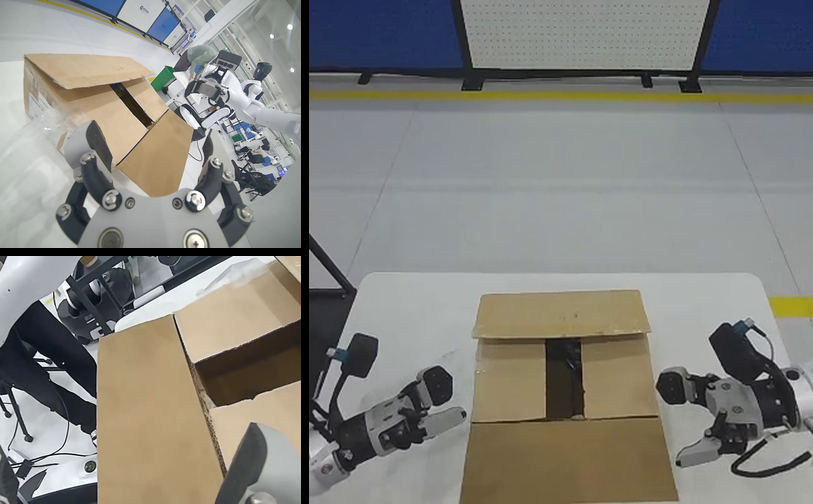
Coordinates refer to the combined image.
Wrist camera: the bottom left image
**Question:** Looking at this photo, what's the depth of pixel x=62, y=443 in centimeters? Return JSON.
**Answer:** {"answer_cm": 142.0}

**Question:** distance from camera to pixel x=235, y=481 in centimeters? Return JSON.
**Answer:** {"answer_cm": 8.9}

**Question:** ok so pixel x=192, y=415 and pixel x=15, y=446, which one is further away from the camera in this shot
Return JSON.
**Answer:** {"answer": "pixel x=15, y=446"}

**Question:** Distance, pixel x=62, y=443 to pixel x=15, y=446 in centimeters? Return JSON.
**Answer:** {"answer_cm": 41.9}

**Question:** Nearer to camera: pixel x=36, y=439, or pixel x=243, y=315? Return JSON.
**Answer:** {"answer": "pixel x=243, y=315"}

